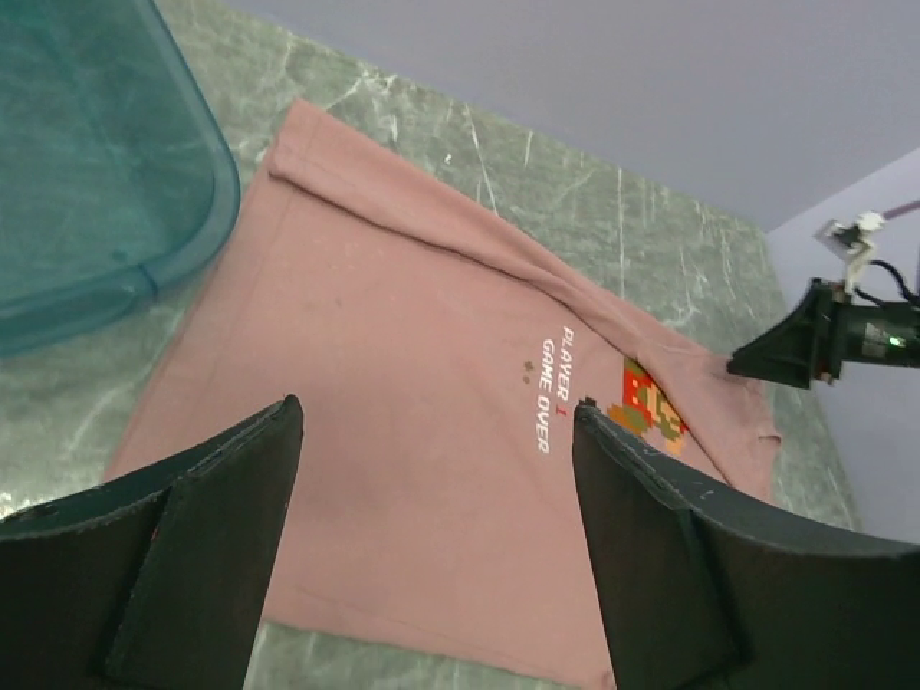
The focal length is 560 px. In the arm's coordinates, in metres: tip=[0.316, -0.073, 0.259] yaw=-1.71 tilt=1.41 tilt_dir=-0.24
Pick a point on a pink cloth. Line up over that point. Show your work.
Pink cloth: pixel (439, 345)
Where the gripper would land: (232, 544)
Gap right in the image ≈ 0.131 m
Gap up in the image ≈ 0.171 m
Image right, in the arm's axes = (cos(yaw), sin(yaw)) = (cos(-1.71), sin(-1.71)) = (-0.139, -0.990)
Image up, in the arm's axes = (-sin(yaw), cos(yaw)) = (0.990, -0.139)
Move = gap right × image right + gap up × image up = 0.131 × (-0.139, -0.990) + 0.171 × (0.990, -0.139) = (0.151, -0.153) m
Goal = tip + move = (0.316, -0.073) + (0.151, -0.153) = (0.467, -0.226) m
Distance to move = √(0.151² + (-0.153)²) = 0.215 m
Lined up already (within 0.02 m)? 0.215 ≥ 0.02, so no
